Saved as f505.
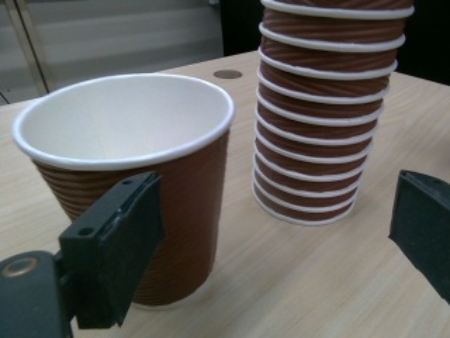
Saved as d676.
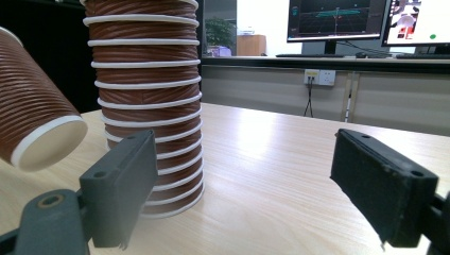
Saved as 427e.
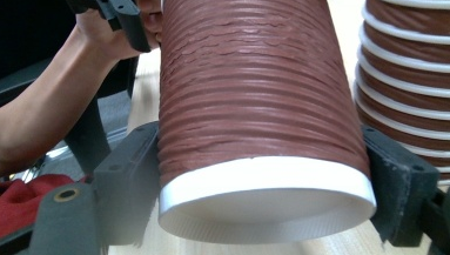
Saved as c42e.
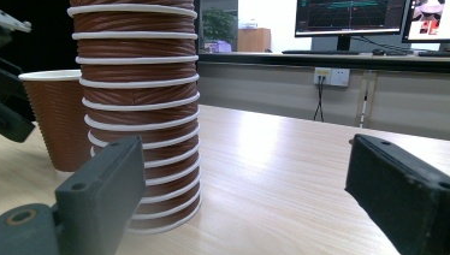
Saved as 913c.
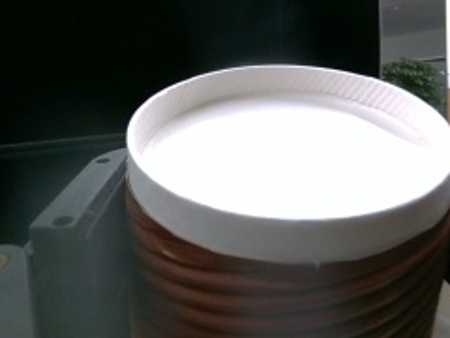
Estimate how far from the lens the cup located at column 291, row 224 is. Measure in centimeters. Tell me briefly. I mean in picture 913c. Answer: It's about 6.1 cm away.
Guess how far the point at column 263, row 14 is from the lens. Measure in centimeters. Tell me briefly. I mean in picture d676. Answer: Around 427.3 cm.
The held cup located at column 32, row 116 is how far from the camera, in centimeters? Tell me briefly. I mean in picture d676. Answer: About 17.9 cm.
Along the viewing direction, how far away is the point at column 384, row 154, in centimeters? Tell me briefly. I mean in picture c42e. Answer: Approximately 8.1 cm.
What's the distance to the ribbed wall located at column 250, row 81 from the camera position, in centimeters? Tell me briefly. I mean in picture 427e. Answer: Approximately 5.7 cm.
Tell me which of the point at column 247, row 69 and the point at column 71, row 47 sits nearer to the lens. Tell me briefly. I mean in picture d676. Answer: The point at column 71, row 47 is closest.
